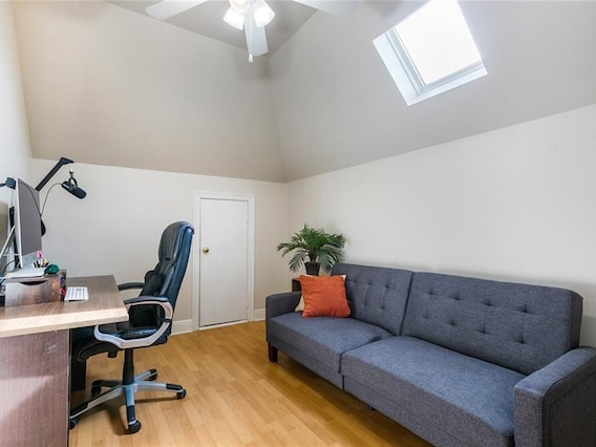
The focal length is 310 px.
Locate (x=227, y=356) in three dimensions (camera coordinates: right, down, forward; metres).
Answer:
(-0.69, 1.29, 2.98)

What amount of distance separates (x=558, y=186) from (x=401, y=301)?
4.15 feet

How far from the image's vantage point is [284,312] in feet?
9.42

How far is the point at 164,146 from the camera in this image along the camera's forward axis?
132 inches

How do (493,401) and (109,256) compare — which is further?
(109,256)

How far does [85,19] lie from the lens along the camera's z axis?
7.52ft

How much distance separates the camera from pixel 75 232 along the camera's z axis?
3.09 metres

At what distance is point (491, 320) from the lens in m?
1.95

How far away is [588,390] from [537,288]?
0.54 metres

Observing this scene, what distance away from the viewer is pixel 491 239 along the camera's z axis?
89.3 inches

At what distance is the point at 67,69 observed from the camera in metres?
2.51

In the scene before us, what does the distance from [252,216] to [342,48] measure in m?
2.37

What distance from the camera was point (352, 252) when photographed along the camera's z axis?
3432mm

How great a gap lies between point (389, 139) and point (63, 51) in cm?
282

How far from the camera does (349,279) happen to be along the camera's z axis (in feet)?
9.66

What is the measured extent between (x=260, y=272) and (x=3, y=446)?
10.1 ft

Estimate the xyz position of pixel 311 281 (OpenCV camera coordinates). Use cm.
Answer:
(11, 53, 282)

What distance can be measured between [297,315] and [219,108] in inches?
89.4

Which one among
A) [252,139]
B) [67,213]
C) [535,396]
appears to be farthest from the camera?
[252,139]

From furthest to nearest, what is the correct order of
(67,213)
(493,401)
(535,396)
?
(67,213) → (493,401) → (535,396)

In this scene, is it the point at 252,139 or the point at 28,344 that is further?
the point at 252,139

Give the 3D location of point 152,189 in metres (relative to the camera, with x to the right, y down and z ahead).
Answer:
(-1.69, -0.39, 3.52)
